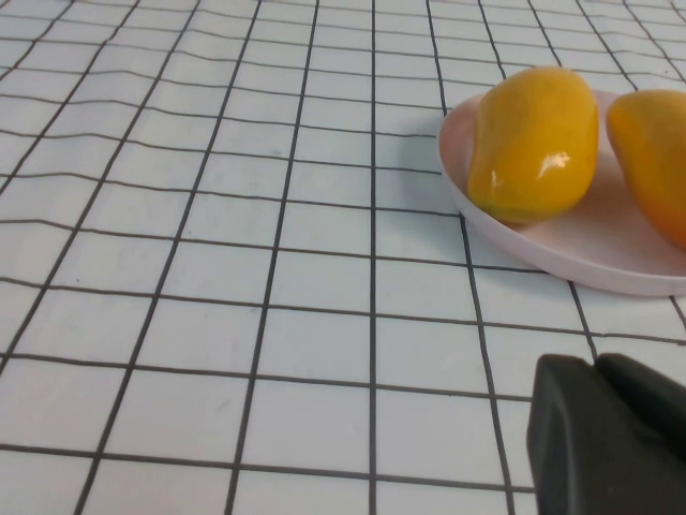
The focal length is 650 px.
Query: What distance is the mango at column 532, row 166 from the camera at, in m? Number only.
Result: 0.31
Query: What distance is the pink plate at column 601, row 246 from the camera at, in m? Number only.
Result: 0.34
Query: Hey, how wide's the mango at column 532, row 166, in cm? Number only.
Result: 6
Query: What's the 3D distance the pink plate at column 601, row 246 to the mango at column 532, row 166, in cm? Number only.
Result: 7
